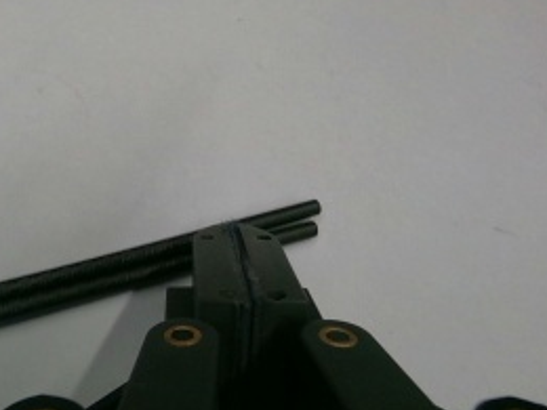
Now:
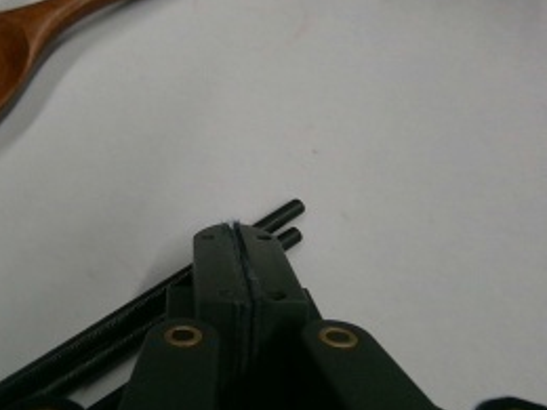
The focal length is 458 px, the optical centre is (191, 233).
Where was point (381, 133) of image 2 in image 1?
[302, 7]
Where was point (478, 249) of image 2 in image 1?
[372, 93]
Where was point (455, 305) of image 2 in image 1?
[347, 130]
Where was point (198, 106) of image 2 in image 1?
out of view
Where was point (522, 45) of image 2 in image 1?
out of view
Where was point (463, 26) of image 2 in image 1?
out of view
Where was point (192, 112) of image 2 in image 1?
out of view
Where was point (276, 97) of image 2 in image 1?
out of view
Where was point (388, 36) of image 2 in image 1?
out of view
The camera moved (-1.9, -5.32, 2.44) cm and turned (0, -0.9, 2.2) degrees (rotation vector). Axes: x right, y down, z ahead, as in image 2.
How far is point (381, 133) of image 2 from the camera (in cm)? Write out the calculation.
In image 1: (302, 7)
Lens distortion: small
With the camera's turn undone = (302, 7) rotated by (0, 0.9, -2.2) degrees = (301, 2)
Parallax in y = 2 - 133 = -131 px
Pixels from centre = 2 - 233 = -231 px
Depth = (focal length · move down - pixels from centre · move ahead) / parallax = (458 · (-5.32) - (-231) · 2.44) / (-131) = (-2436.56 - (-563.64)) / (-131) = -1872.92 / (-131) = 14.3 cm
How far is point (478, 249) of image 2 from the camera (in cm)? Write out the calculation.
In image 1: (372, 93)
Lens distortion: small
With the camera's turn undone = (372, 93) rotated by (0, 0.9, -2.2) degrees = (375, 85)
Parallax in y = 85 - 249 = -164 px
Pixels from centre = 85 - 233 = -148 px
Depth = (focal length · move down - pixels from centre · move ahead) / parallax = (458 · (-5.32) - (-148) · 2.44) / (-164) = (-2436.56 - (-361.12)) / (-164) = -2075.44 / (-164) = 12.7 cm
